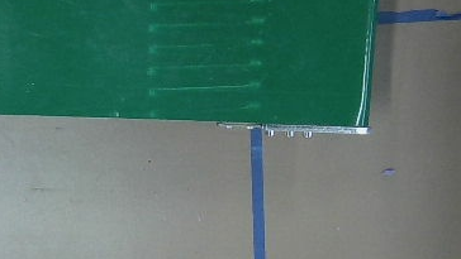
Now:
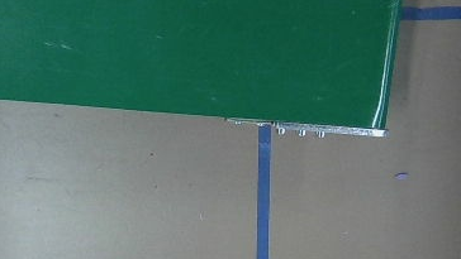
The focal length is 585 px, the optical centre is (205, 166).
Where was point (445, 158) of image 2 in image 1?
[429, 153]
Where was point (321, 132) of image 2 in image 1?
[307, 132]
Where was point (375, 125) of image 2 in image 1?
[359, 123]
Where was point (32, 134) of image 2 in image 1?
[35, 147]
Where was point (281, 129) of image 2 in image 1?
[270, 131]
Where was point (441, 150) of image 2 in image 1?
[425, 146]
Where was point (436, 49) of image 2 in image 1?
[414, 50]
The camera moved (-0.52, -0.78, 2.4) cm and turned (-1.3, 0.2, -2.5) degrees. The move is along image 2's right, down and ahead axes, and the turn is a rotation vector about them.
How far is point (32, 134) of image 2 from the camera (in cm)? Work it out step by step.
Same point in image 1: (35, 147)
Lens distortion: small
With the camera's turn undone = (35, 147) rotated by (1.3, -0.2, 2.5) degrees = (34, 126)
Parallax in y = 126 - 134 = -8 px, too small to triangulate
Depth by eye ≈ 47.5 cm
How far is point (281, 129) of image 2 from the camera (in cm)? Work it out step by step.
Same point in image 1: (270, 131)
Lens distortion: small
With the camera's turn undone = (270, 131) rotated by (1.3, -0.2, 2.5) degrees = (270, 121)
Parallax in x = 270 - 281 = -11 px
Pixels from centre = 270 - 205 = 65 px
Depth = (focal length * move right - pixels from centre * move ahead) / parallax = (585 * (-0.52) - 65 * 2.4) / (-11) = (-304.2 - 156) / (-11) = -460.2 / (-11) = 41.8 cm
